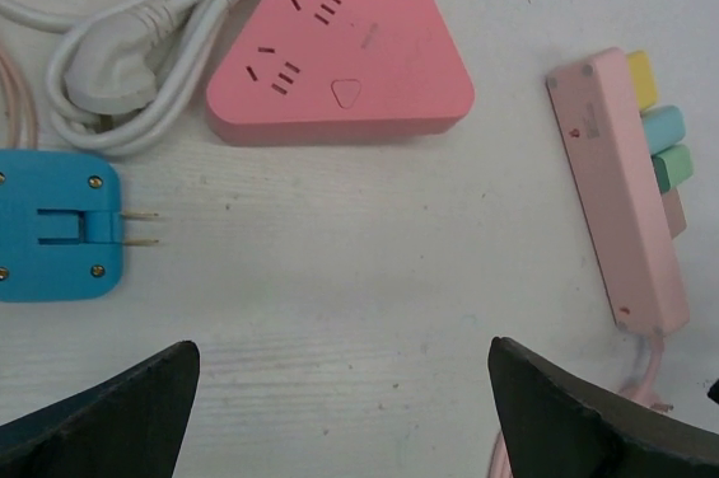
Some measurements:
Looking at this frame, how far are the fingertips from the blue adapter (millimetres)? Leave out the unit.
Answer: 151
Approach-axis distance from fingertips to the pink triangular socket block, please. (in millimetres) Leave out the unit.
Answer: 151
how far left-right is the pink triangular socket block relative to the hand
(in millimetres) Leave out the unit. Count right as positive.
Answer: -7
